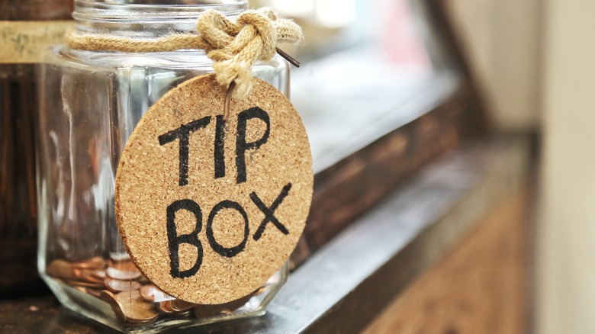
[request] Tell me which is bigger: the copper coin at (x=136, y=307) or the coin pile inside jar at (x=131, y=290). Use a full sentence.
[reply] Comparing the copper coin at (x=136, y=307) and the coin pile inside jar at (x=131, y=290), the one that measures more along its longest axis is the coin pile inside jar.
[request] Estimate, in the real 3D scene, the distance from the copper coin at (x=136, y=307) to the twine at (x=212, y=40). No need to be exact. Use a full sentence.
[reply] The distance from the copper coin at (x=136, y=307) to the twine at (x=212, y=40) is 127 millimeters.
[request] depth from camera for the coin pile inside jar at (x=131, y=290)
No need to be exact. Use a full sentence.
[reply] Looking through the camera, the coin pile inside jar at (x=131, y=290) is about 479 millimeters away.
